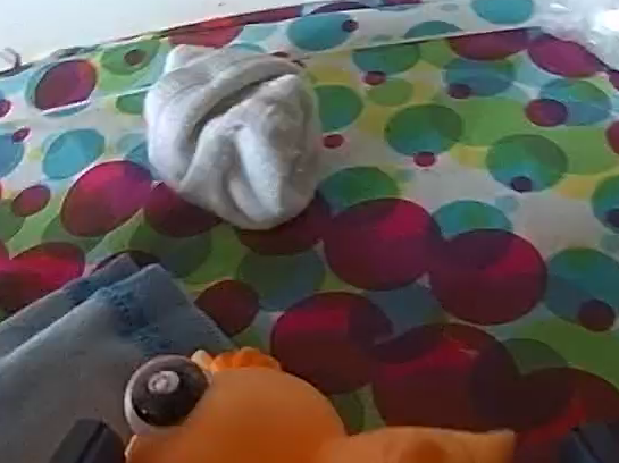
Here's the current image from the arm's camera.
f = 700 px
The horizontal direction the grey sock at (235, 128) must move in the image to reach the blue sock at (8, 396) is left.
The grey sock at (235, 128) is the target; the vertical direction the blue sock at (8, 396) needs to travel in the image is up.
